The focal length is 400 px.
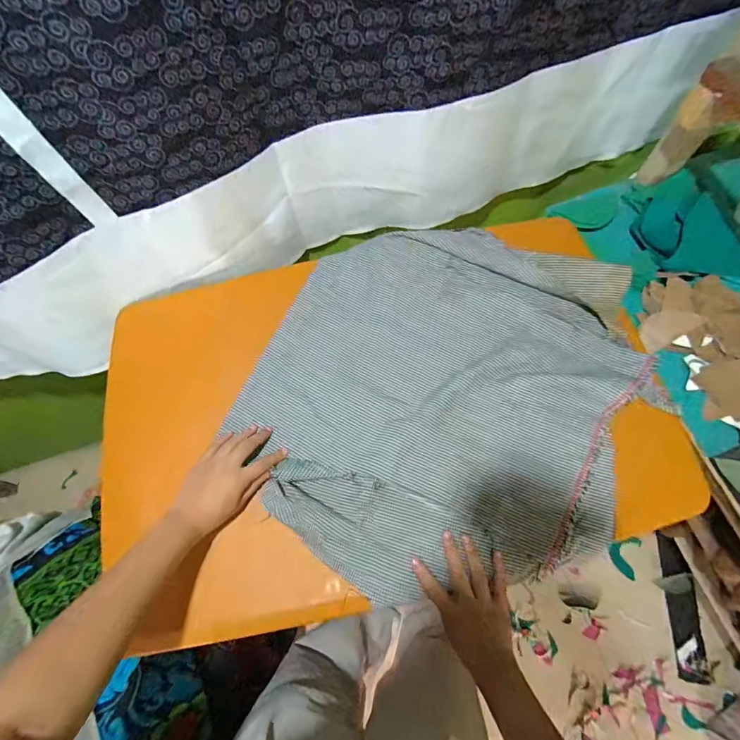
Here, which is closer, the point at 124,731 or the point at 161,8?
the point at 161,8

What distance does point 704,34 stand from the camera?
58.3 cm

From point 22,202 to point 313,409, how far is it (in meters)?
0.40

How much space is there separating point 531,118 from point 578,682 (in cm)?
124.6

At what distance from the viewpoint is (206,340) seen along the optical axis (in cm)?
72.6

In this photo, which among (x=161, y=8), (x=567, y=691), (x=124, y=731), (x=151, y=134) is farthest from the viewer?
(x=567, y=691)

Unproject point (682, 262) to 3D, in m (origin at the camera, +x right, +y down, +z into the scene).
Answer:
(0.535, -0.184, 0.678)

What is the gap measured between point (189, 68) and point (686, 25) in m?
0.67

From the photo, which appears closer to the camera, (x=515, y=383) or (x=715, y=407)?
(x=515, y=383)

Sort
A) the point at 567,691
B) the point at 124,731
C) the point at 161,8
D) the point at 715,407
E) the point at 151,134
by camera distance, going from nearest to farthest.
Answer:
the point at 161,8
the point at 151,134
the point at 124,731
the point at 715,407
the point at 567,691

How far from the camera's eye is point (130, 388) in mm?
638

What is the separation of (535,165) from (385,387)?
49.2 cm

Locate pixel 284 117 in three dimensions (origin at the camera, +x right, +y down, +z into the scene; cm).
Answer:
(-10.6, -31.4, 49.2)

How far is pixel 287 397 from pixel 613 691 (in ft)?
3.68

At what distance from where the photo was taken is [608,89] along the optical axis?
2.009 ft

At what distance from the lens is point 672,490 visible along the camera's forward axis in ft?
3.24

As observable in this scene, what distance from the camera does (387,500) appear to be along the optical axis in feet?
1.61

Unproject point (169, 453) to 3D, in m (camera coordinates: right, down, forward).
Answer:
(-0.368, 0.153, 0.728)

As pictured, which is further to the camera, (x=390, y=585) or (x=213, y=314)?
(x=213, y=314)

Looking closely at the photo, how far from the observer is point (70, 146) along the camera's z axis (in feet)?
1.32

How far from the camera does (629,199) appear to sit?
0.74m

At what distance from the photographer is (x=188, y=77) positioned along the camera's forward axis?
0.40 metres

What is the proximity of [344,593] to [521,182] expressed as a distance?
0.72 meters
